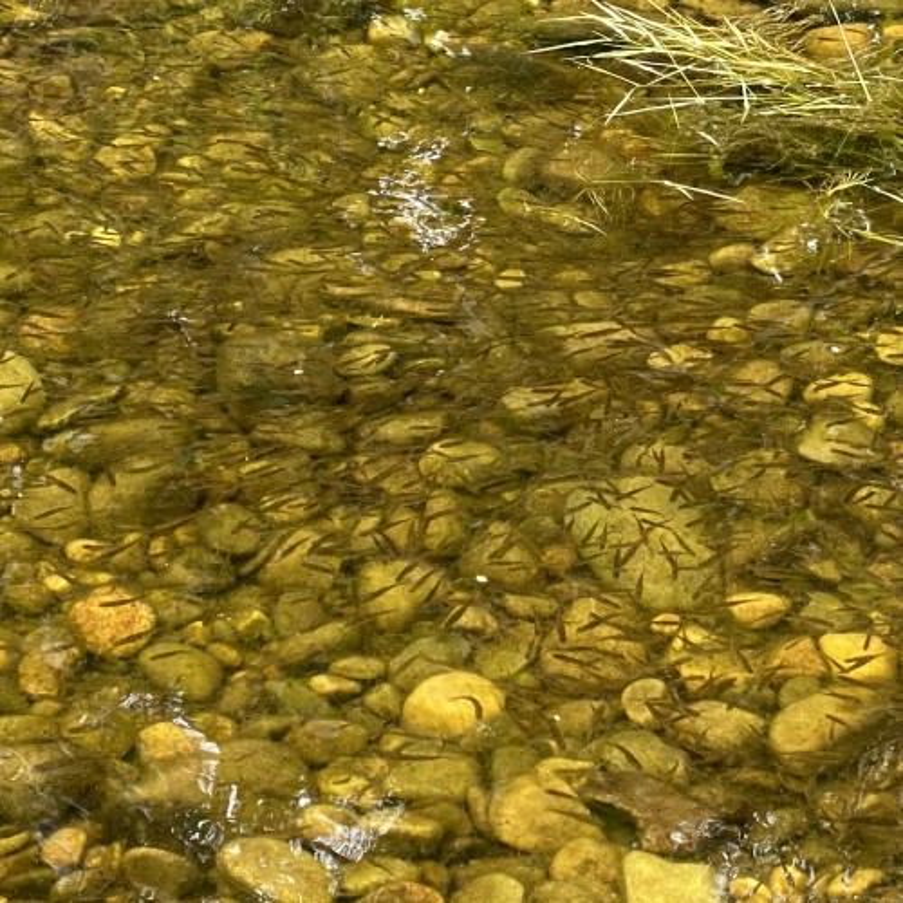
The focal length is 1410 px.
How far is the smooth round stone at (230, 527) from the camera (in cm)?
270.8
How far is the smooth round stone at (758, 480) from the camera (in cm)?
278.5
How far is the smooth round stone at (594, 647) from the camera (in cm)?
246.1
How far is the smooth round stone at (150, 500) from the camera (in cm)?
276.2
